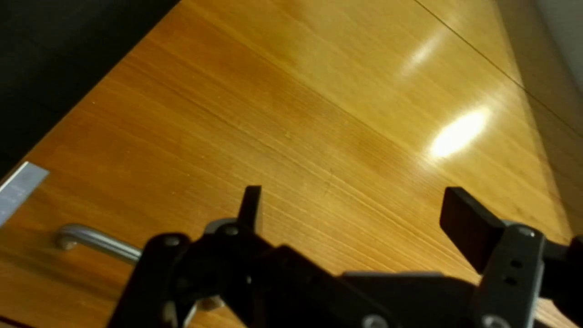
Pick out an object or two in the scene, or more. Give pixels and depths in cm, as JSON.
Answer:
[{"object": "pale label strip", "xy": [20, 193], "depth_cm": 19.7}, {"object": "steel bar handle", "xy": [102, 243], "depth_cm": 17.8}, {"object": "cabinet door", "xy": [296, 159], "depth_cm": 32.1}]

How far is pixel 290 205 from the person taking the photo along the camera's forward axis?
0.292 meters

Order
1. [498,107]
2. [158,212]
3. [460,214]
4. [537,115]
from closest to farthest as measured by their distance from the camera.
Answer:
[460,214], [158,212], [498,107], [537,115]

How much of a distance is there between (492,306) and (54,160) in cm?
24.5

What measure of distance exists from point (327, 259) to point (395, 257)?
0.263 feet

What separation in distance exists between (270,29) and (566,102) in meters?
0.836

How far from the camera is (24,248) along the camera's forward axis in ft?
0.615

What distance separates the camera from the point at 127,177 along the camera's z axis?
0.234 metres

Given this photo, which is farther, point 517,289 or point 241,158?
point 241,158

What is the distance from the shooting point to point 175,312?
84mm

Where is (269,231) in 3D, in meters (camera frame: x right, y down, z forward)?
(-0.018, 0.054, 0.269)

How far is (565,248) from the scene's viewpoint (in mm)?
115

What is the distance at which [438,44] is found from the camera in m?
0.645

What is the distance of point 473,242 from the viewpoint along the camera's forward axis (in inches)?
5.29

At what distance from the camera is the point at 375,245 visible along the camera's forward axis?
0.316 meters

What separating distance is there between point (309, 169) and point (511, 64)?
712 millimetres

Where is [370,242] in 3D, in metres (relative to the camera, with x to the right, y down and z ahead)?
(0.074, 0.074, 0.315)

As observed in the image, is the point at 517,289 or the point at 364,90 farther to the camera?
the point at 364,90
